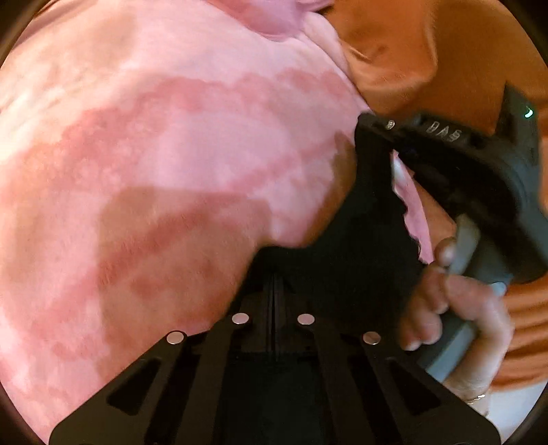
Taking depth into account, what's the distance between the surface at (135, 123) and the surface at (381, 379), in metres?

My estimate is 0.149 m.

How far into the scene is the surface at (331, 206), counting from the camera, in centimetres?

Maybe 16.4 cm.

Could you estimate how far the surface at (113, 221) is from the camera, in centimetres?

That's 7.4 cm.

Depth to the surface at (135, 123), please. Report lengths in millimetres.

82 mm or so.

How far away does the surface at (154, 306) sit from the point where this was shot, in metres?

0.080 m.

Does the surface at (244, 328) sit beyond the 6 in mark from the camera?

no

